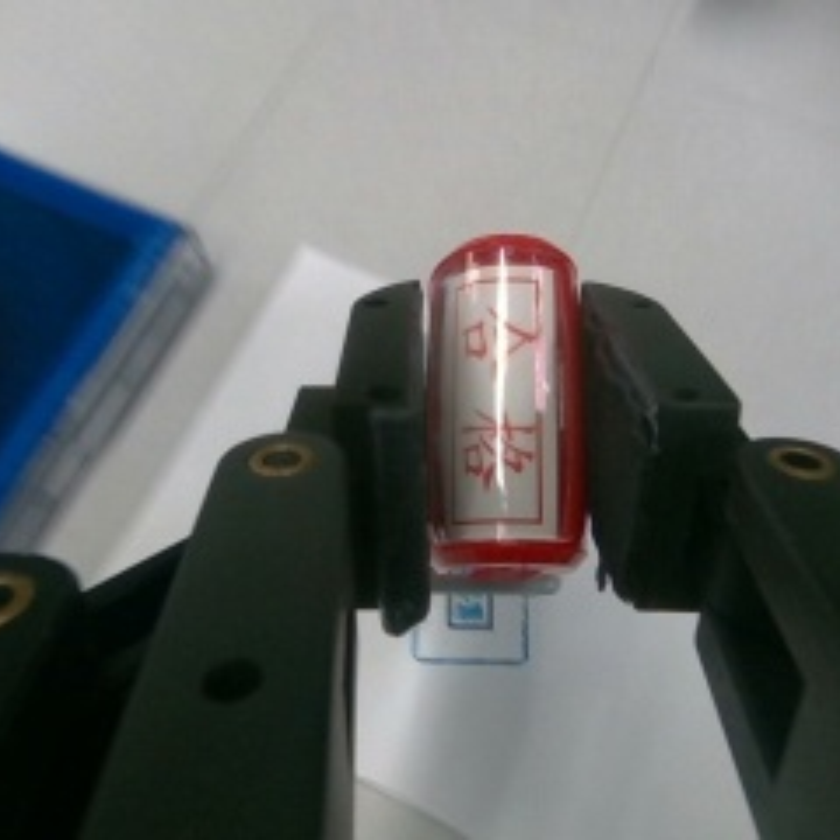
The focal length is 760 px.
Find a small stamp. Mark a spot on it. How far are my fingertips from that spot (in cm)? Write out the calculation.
Where the fingertips would meet: pixel (481, 387), depth ≈ 10.8 cm
Small stamp: pixel (505, 411), depth ≈ 10.1 cm
Forward = object depth - fingertip depth = 10.1 - 10.8 = -0.7 cm
Right of the fingertips ≈ 0.3 cm
Down from the fingertips ≈ 0.3 cm
Total distance = sqrt(forward^2 + right^2 + down^2) = sqrt((-0.7)^2 + 0.3^2 + 0.3^2) = 0.8 cm
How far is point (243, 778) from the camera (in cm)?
4.8
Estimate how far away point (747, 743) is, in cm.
7.6
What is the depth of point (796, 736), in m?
0.07
